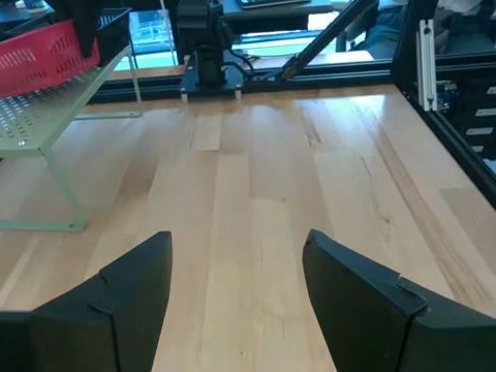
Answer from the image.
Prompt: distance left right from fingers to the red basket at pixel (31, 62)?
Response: 21 cm to the left.

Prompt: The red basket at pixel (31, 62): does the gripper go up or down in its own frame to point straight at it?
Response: Up.

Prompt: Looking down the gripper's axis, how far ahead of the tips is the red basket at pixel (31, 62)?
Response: 30 cm.

